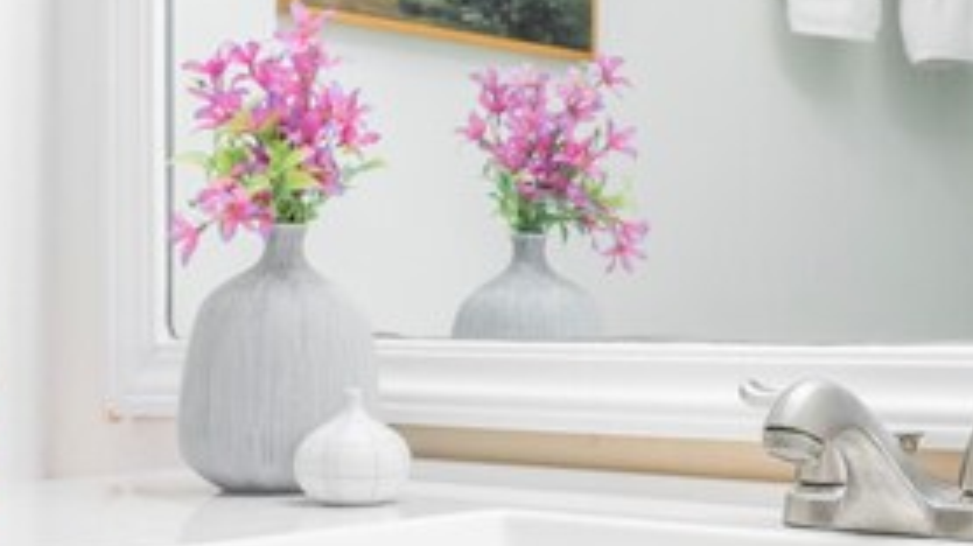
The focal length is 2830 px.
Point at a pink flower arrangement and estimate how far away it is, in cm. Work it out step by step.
Location: (271, 134)
Edges: (190, 257), (327, 12)
Apparent size = sqrt((327 - 190)^2 + (257 - 12)^2) = 281 px
True size ≈ 16.8 cm
Depth = focal length * true size / apparent size = 2830 * 16.8 / 281 = 169.2 cm
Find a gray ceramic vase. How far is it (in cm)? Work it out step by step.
Location: (267, 369)
Edges: (222, 488), (306, 229)
Apparent size = sqrt((306 - 222)^2 + (488 - 229)^2) = 272 px
True size ≈ 16.1 cm
Depth = focal length * true size / apparent size = 2830 * 16.1 / 272 = 167.5 cm
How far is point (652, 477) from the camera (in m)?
1.648
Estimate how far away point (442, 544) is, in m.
1.516
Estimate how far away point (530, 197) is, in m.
1.775
